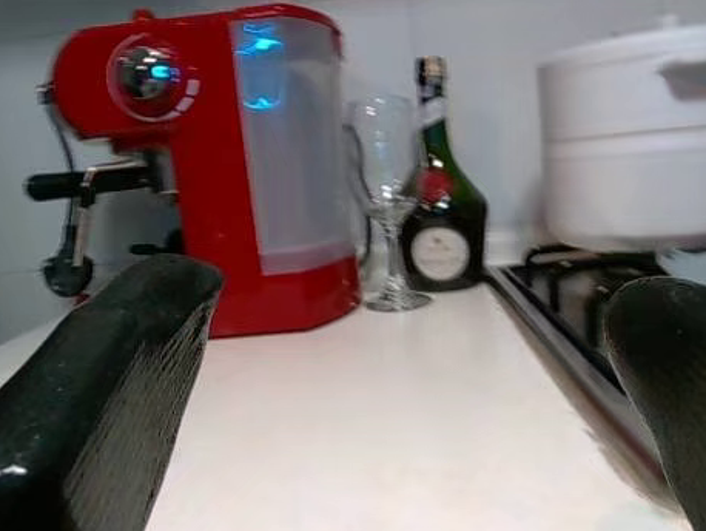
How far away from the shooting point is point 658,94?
47.2 cm

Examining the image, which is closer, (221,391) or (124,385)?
(124,385)

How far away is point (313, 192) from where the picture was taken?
1.822 ft

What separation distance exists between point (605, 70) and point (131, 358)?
0.507 meters

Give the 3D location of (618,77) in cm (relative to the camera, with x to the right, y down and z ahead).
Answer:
(21.2, -15.0, 48.4)

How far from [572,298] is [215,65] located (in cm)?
35.4

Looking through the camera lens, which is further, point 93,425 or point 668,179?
point 668,179

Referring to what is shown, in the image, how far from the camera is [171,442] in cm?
8.9

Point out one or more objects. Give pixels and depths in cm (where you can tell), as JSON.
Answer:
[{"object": "wine glass", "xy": [387, 202]}, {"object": "dark bottle", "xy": [433, 202], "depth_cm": 63.2}]

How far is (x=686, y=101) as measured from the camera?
1.537ft

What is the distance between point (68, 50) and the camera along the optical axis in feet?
1.735

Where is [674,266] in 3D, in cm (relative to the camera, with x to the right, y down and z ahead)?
(21.2, 0.0, 40.7)

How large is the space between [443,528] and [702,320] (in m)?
0.194

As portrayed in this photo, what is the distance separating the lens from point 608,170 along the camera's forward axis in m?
0.504

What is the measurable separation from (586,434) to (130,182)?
47.7 cm

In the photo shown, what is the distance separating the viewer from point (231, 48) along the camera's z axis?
1.698ft

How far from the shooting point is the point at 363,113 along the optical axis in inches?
25.66

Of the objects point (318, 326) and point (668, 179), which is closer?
point (668, 179)
